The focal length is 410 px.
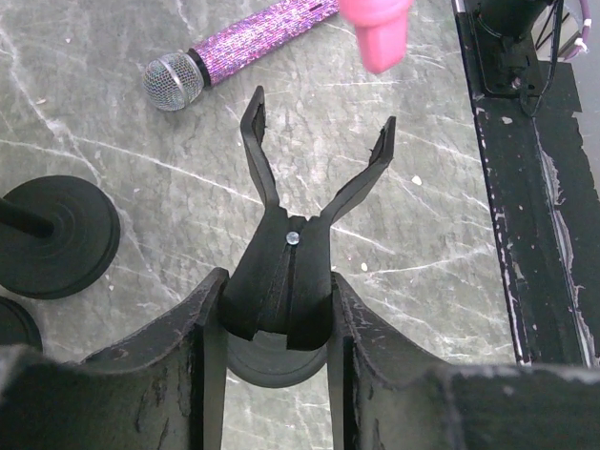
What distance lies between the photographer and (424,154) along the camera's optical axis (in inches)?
16.75

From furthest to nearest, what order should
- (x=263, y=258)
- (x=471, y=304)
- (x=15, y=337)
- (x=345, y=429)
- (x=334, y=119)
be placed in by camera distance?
(x=334, y=119)
(x=471, y=304)
(x=15, y=337)
(x=263, y=258)
(x=345, y=429)

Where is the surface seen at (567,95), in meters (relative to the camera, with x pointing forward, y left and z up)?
(0.459, -0.300, 0.145)

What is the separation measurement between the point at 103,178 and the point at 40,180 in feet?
0.170

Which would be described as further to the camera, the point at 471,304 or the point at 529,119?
the point at 529,119

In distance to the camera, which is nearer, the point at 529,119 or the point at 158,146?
the point at 158,146

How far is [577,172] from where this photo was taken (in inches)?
16.91

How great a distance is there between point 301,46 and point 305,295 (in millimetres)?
401

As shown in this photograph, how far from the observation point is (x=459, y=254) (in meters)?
0.395

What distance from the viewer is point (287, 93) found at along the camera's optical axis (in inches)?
17.12

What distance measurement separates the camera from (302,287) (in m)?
0.118

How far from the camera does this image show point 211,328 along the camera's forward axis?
0.333 ft

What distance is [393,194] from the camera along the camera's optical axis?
40.9 cm

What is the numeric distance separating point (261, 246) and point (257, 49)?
347 mm

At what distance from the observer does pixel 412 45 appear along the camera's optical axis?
1.534 ft

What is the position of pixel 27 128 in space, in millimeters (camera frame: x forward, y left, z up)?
(399, 266, 95)

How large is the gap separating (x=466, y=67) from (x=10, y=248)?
492 mm

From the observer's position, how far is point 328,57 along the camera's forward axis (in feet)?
1.487

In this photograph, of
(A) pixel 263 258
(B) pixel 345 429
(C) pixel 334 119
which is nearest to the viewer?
(B) pixel 345 429

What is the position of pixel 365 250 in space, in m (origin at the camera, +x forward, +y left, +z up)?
(0.389, -0.062, -0.024)

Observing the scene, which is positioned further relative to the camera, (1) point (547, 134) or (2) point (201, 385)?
(1) point (547, 134)

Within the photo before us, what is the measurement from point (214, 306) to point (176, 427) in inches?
1.50
